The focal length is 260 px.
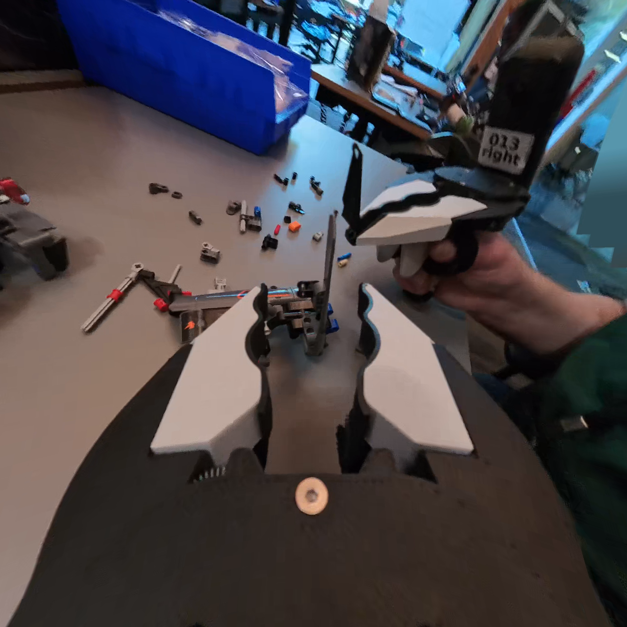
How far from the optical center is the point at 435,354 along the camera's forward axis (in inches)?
3.43

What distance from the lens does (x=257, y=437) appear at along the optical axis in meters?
0.07

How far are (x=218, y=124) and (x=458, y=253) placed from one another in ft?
1.23

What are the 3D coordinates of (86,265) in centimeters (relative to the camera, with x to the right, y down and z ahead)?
(-17.0, -3.6, 19.6)

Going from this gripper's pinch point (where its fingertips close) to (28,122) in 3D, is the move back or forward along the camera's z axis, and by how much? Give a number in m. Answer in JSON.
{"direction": "forward", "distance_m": 0.121}

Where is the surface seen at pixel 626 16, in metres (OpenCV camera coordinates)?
(3.424, -3.249, 2.877)

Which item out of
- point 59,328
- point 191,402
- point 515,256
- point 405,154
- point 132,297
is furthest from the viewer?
point 405,154

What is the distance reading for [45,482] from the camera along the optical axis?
122 millimetres

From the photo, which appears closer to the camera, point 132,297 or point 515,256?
point 132,297

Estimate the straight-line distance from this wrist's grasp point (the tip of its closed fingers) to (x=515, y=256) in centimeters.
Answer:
19.6

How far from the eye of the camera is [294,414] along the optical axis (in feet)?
0.59

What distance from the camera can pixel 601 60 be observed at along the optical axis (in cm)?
315.5

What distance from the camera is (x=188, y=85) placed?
1.136 ft

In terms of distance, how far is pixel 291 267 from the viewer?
0.880ft

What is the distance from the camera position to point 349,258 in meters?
0.31

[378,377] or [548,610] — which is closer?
[548,610]

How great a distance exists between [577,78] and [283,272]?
5333 millimetres

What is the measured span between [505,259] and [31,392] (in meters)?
0.34

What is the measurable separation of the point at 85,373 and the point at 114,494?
0.14 meters

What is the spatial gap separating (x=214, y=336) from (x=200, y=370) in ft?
0.06

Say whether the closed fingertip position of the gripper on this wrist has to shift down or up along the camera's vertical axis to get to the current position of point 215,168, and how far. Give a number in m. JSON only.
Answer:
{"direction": "up", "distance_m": 0.170}

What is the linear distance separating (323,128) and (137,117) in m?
0.37

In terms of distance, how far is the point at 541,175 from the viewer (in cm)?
373.0

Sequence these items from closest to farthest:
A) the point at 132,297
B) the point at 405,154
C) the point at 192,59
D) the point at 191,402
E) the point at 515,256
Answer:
the point at 191,402, the point at 132,297, the point at 515,256, the point at 192,59, the point at 405,154

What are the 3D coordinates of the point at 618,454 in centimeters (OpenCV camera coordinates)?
(20.8, 9.6, 17.9)

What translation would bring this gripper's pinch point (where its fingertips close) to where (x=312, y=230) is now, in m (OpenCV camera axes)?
(-0.001, -0.087, 0.171)

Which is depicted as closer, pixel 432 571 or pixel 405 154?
pixel 432 571
